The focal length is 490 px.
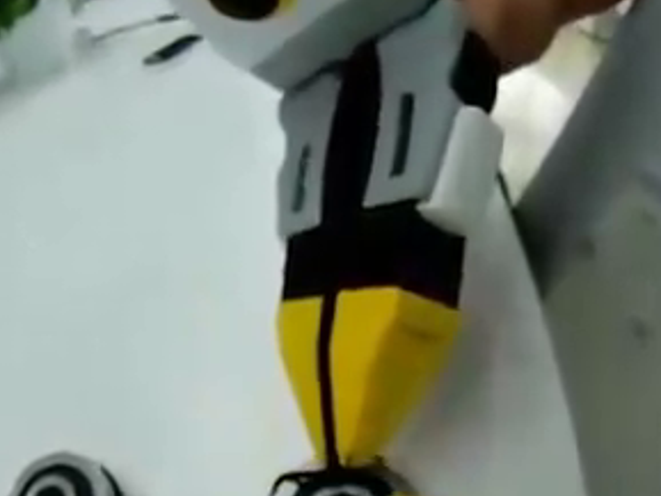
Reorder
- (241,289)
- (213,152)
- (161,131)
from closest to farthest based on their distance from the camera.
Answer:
(241,289) → (213,152) → (161,131)

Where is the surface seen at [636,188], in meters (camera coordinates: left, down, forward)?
(-0.140, -0.030, 0.191)

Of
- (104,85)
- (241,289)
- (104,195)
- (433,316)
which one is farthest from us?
(104,85)

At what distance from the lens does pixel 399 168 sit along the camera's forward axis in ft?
0.404

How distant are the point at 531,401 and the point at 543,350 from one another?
0.083 ft

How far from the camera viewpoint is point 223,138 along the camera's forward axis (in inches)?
13.49

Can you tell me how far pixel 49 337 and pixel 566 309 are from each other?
25.0 centimetres

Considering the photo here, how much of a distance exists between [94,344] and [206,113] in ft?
0.803

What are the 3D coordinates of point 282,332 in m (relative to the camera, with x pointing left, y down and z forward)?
(0.014, 0.025, 0.143)

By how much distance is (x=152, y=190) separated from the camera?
0.962 feet

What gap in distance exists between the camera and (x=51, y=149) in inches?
14.78

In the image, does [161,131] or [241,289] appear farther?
[161,131]

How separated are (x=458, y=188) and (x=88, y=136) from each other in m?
0.377

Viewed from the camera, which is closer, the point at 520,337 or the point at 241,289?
the point at 520,337

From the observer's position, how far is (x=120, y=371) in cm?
18.2

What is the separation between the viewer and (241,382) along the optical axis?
0.176 meters

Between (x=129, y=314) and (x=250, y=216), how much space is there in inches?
3.38

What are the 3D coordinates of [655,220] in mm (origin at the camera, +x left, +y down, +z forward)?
(-142, -15, 179)

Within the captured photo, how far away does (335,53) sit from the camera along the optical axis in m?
0.146

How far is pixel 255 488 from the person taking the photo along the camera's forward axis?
0.465 feet

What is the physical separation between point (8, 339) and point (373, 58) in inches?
8.22

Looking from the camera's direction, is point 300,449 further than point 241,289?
No

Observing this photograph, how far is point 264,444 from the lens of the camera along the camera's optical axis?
155 millimetres
